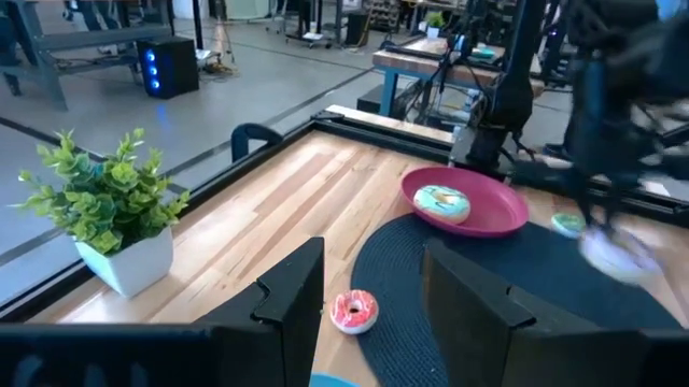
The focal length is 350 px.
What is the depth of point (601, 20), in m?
0.386
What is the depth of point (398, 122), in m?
0.913
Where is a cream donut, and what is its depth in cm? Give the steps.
Pixel: (355, 305)
Edges: (329, 312), (378, 312)
Apparent size = 378 - 329 = 49 px
Real size ≈ 5.1 cm
Distance = focal length × real size / apparent size = 350 × 5.1 / 49 = 36.4 cm
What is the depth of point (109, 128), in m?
2.908
